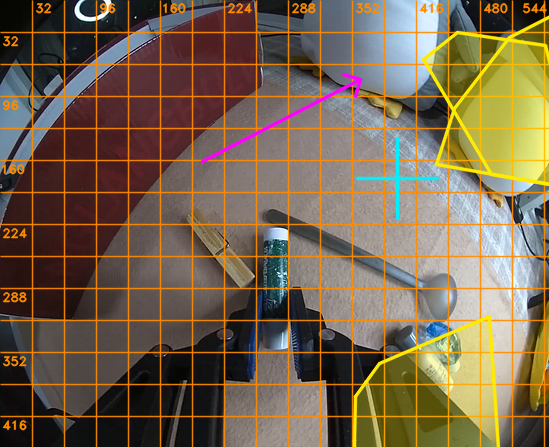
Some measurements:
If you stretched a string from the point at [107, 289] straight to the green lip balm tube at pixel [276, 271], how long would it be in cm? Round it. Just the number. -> 14
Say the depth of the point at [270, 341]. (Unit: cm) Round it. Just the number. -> 11
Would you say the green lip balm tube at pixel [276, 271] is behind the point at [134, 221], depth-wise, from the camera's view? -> nope
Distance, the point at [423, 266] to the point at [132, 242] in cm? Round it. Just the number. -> 22
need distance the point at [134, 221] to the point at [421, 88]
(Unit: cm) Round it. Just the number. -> 29
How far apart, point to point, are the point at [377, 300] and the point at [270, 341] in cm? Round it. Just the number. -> 7
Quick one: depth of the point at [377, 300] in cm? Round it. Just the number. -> 12
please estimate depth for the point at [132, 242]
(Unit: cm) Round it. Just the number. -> 14
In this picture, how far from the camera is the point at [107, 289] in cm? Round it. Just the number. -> 13
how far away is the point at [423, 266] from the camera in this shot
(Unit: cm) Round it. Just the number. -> 13
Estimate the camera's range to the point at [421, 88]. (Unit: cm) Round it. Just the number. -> 13
